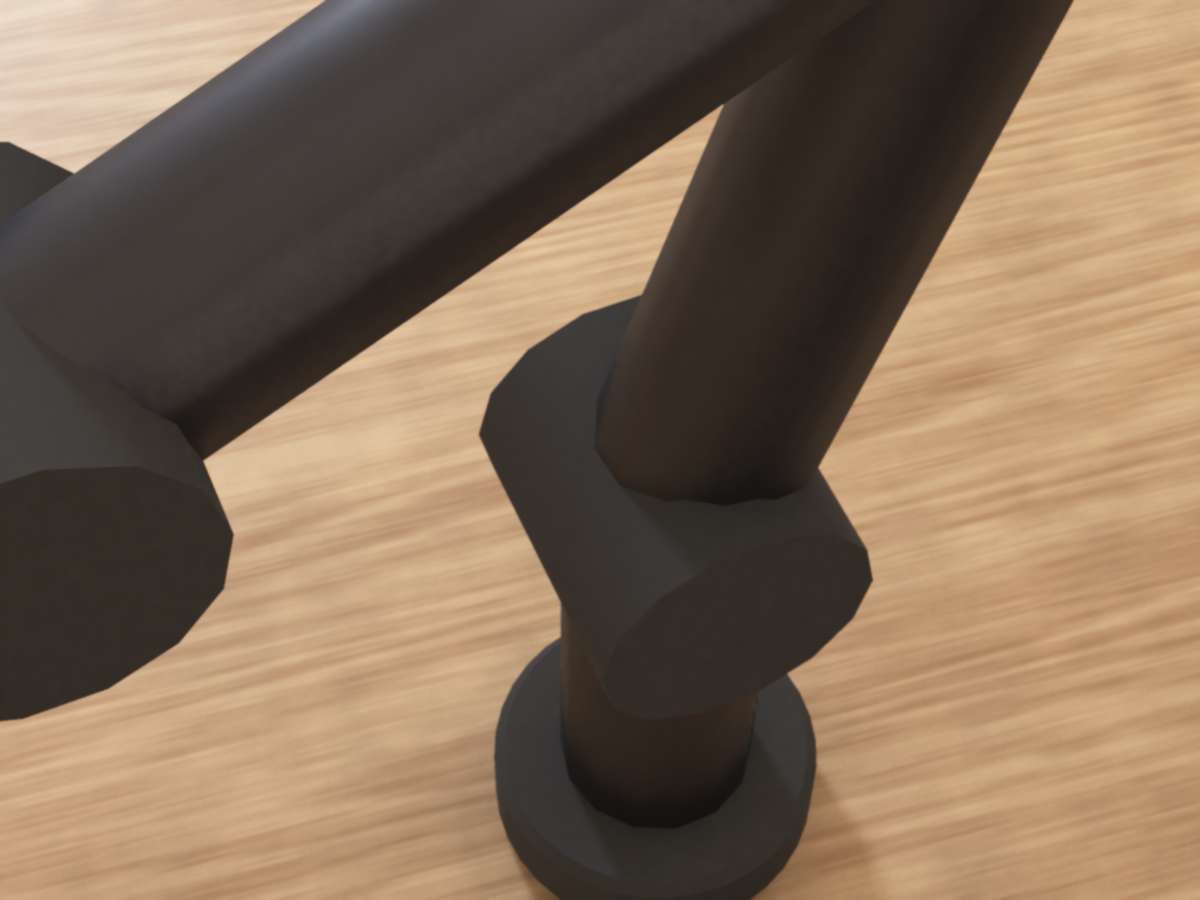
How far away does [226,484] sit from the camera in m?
1.007

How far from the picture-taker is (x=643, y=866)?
869 millimetres

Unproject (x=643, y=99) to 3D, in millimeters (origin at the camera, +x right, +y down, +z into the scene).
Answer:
(10, -79, 528)

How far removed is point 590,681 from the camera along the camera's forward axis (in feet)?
2.656

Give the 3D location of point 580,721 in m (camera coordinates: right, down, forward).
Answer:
(-0.007, 0.097, 0.842)

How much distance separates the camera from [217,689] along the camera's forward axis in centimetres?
94.9

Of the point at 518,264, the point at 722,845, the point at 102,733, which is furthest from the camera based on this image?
the point at 518,264

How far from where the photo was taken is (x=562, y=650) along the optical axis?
0.835 metres

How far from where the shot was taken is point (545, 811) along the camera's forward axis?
88.1 centimetres

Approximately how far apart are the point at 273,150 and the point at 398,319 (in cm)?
5.2

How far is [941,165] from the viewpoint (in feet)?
2.019

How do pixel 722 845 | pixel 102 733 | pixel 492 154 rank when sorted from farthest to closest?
pixel 102 733 > pixel 722 845 > pixel 492 154

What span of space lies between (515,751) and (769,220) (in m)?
0.324

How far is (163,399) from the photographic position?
0.525m

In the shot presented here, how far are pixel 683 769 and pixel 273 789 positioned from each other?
0.180m

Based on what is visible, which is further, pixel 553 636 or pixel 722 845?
pixel 553 636

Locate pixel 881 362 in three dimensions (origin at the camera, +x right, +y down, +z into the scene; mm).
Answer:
(125, -39, 1049)

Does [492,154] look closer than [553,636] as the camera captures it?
Yes

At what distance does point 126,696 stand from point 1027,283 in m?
0.443

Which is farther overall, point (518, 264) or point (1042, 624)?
point (518, 264)

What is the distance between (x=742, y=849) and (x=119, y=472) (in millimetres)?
426

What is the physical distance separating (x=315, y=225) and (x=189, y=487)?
0.064 metres

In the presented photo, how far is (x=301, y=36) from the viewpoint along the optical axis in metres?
0.530
